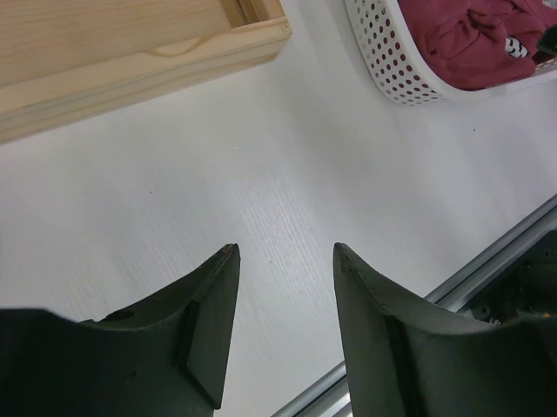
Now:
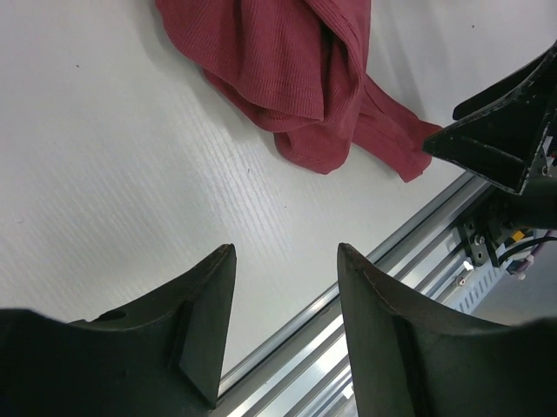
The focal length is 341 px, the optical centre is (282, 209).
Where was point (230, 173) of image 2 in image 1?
[254, 264]
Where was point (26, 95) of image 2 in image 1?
[117, 214]
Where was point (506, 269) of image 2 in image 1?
hidden
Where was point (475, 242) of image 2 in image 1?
[490, 322]
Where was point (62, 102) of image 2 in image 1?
[138, 217]
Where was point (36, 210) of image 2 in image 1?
[115, 293]
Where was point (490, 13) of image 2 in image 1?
[491, 117]
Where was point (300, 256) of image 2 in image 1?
[313, 333]
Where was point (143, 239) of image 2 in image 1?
hidden
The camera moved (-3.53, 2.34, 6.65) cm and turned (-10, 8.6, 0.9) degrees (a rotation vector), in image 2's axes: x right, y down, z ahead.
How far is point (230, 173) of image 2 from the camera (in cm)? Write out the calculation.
Same point in image 1: (254, 264)
Lens distortion: small
Corrected for the turn = (254, 264) rotated by (10, -8.6, -0.9) degrees = (202, 205)
Shift in y = 205 - 173 = 32 px
Pixels from centre = 205 - 209 = -4 px
Depth = (focal length × move down - pixels from centre × move ahead) / shift = (341 × 2.34 - (-4) × 6.65) / 32 = (797.94 - (-26.6)) / 32 = 824.54 / 32 = 25.8 cm
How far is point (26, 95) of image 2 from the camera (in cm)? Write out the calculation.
Same point in image 1: (117, 214)
Lens distortion: small
Corrected for the turn = (117, 214) rotated by (10, -8.6, -0.9) degrees = (45, 155)
Shift in y = 155 - 95 = 60 px
Pixels from centre = 155 - 209 = -54 px
Depth = (focal length × move down - pixels from centre × move ahead) / shift = (341 × 2.34 - (-54) × 6.65) / 60 = (797.94 - (-359.1)) / 60 = 1157.04 / 60 = 19.3 cm
